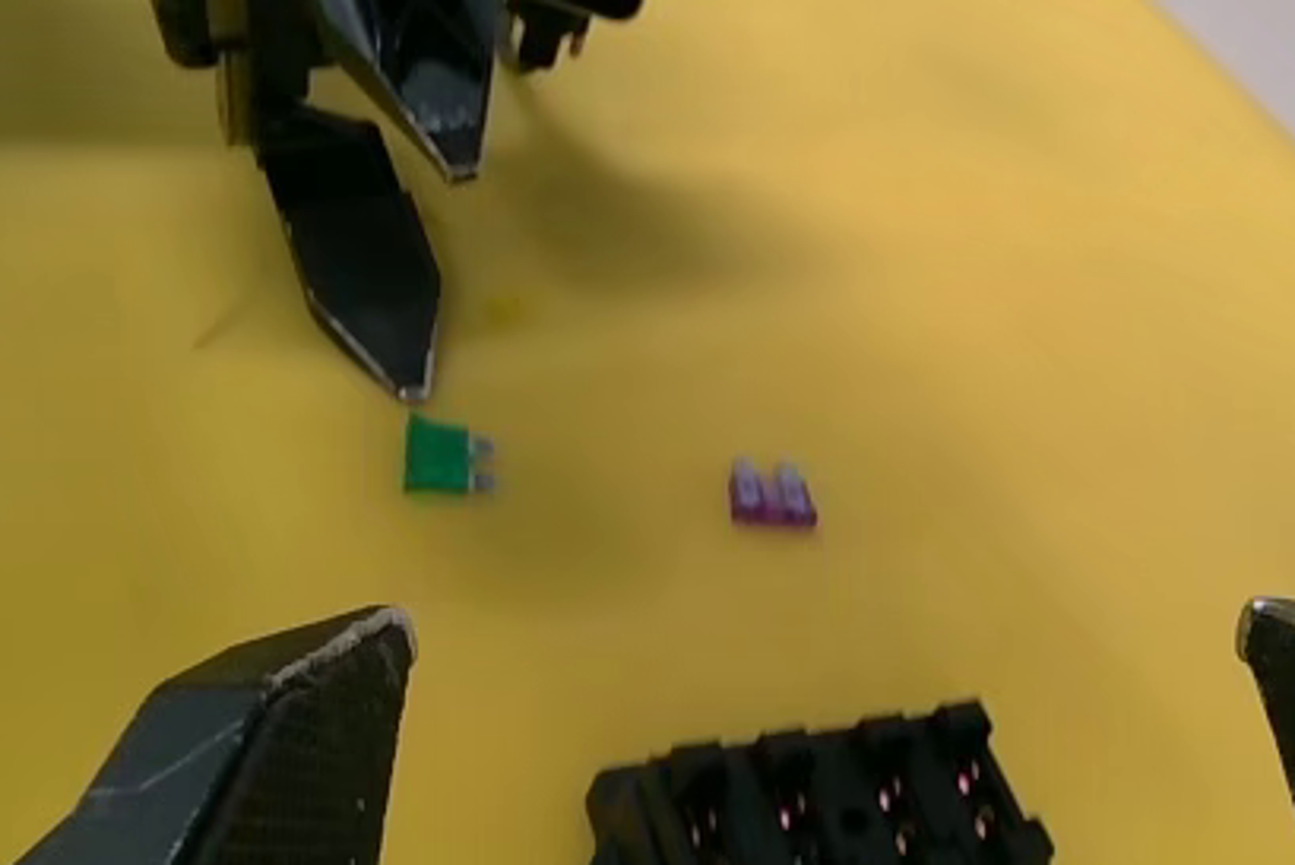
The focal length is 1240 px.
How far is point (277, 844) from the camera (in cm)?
7.4
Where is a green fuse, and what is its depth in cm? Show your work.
Location: (444, 457)
Opposite edges: (406, 454), (492, 454)
Apparent span = 492 - 406 = 86 px
True span ≈ 1.7 cm
Depth = focal length * true span / apparent span = 1240 * 1.7 / 86 = 24.5 cm
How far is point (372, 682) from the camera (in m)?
0.095
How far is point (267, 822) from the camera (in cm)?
7.2
